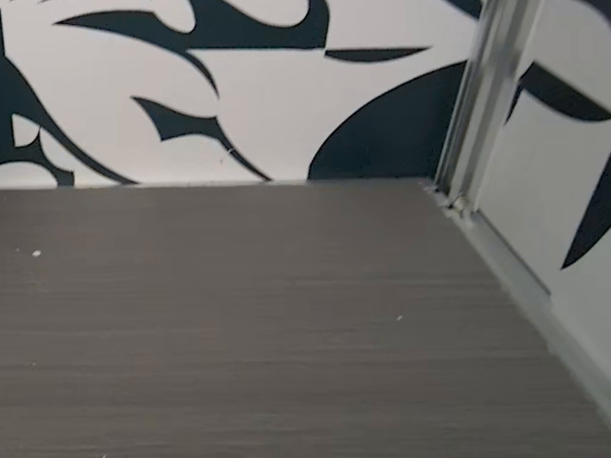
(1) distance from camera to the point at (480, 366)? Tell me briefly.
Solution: 50.8 cm or so.
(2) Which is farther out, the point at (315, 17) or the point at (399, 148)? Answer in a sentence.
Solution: The point at (399, 148), it's more distant.
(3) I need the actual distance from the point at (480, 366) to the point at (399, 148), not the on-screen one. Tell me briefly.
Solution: ~27.5 cm
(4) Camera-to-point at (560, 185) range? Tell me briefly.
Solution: Approximately 62.7 cm.
